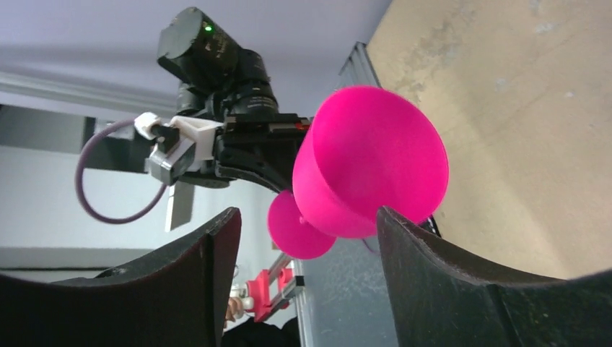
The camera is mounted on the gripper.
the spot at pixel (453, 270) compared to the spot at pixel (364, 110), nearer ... the spot at pixel (453, 270)
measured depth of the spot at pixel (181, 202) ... 50.1 inches
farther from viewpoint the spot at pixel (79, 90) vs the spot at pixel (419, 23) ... the spot at pixel (79, 90)
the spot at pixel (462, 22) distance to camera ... 17.8 inches
